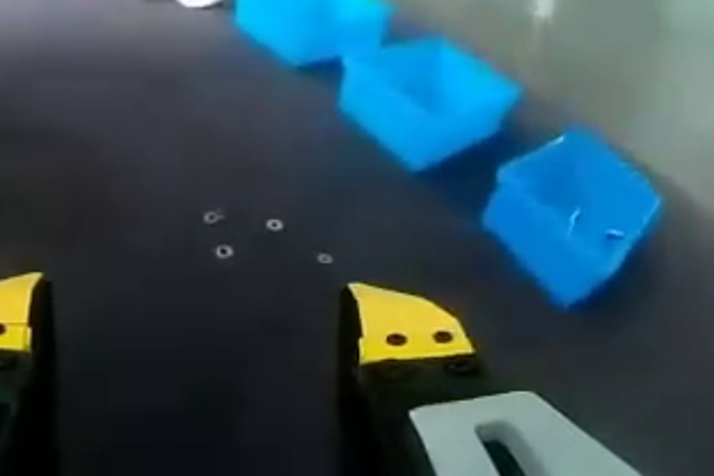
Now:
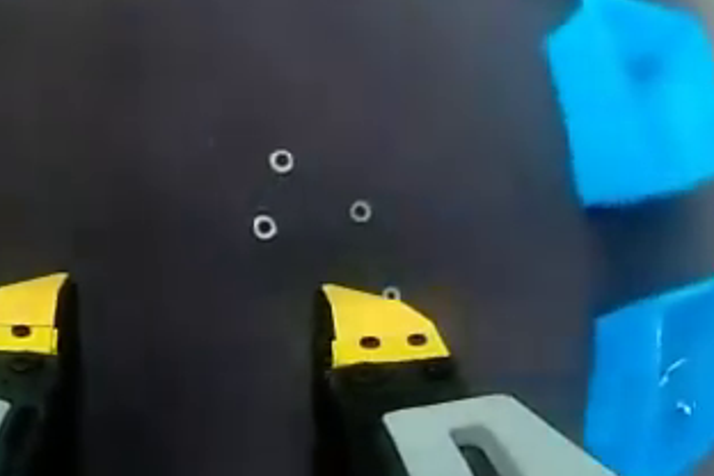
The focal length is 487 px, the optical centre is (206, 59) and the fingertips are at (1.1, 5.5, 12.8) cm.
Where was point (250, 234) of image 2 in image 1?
[216, 257]
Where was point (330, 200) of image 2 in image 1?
[255, 225]
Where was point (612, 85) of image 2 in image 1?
[399, 104]
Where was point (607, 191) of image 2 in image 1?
[431, 156]
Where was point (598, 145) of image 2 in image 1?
[407, 137]
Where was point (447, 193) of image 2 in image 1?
[321, 199]
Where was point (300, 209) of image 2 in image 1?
[244, 233]
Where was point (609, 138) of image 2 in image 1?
[414, 130]
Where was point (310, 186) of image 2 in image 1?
[238, 222]
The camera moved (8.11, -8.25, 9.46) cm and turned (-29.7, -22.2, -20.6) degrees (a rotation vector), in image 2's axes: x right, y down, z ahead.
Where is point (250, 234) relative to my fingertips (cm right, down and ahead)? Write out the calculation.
Match in image 1: (216, 257)
Lens distortion: small
Without the rotation = (216, 257) rotated by (29.7, 22.2, 20.6) degrees = (382, 26)
Disparity in y = 26 - 234 = -208 px
Pixels from centre = 26 - 59 = -33 px
Depth = (focal length * move down - pixels from centre * move ahead) / disparity = (487 * (-8.25) - (-33) * 9.46) / (-208) = (-4017.75 - (-312.18)) / (-208) = -3705.57 / (-208) = 17.8 cm
Right of the camera ≈ 1.7 cm
Down from the camera ≈ 6.8 cm
Offset = (right, down, depth) - fingertips = (1.7, 6.8, 17.8) - (1.1, 5.5, 12.8) = (0.6, 1.3, 5.0) cm
Between the fingers? no
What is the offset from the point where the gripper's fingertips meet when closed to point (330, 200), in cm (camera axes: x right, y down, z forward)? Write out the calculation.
Match in image 1: (255, 225)
Lens distortion: small
Without the rotation = (255, 225) rotated by (29.7, 22.2, 20.6) degrees = (435, 15)
Disparity in y = 15 - 200 = -185 px
Pixels from centre = 15 - 59 = -44 px
Depth = (focal length * move down - pixels from centre * move ahead) / disparity = (487 * (-8.25) - (-44) * 9.46) / (-185) = (-4017.75 - (-416.24)) / (-185) = -3601.51 / (-185) = 19.5 cm
Right of the camera ≈ 5.3 cm
Down from the camera ≈ 6.0 cm
Offset = (right, down, depth) - fingertips = (5.3, 6.0, 19.5) - (1.1, 5.5, 12.8) = (4.2, 0.5, 6.7) cm
Between the fingers? no
